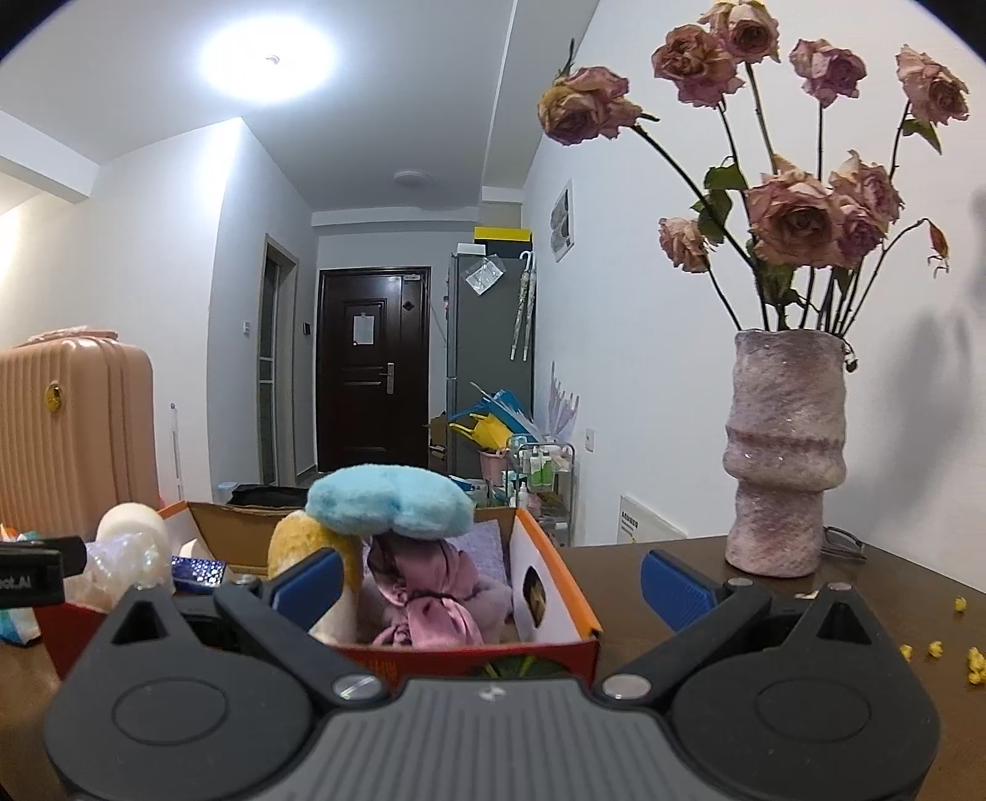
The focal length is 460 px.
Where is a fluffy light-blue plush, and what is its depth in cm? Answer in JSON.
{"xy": [364, 499], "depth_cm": 22.6}
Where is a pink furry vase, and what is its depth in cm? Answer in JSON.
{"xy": [786, 429], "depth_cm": 35.8}
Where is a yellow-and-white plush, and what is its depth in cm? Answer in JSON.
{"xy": [299, 535], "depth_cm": 24.0}
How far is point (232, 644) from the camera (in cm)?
7.5
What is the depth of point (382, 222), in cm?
413.0
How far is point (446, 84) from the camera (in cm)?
207.5
